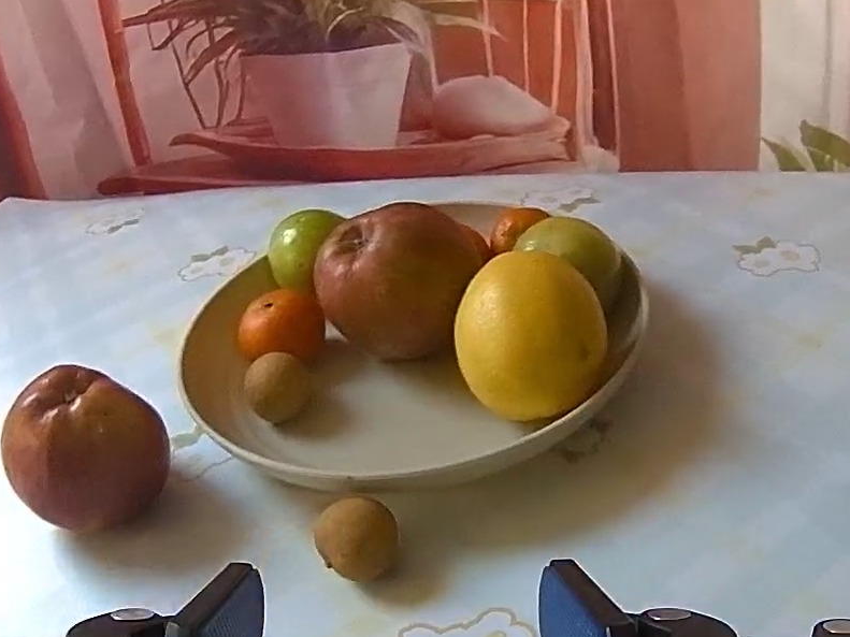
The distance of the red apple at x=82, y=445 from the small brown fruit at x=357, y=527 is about 10.2 centimeters.
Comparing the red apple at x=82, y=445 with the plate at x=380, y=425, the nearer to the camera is the red apple.
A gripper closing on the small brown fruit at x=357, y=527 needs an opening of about 2.6 centimeters.
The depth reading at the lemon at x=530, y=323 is 27.0 centimeters.
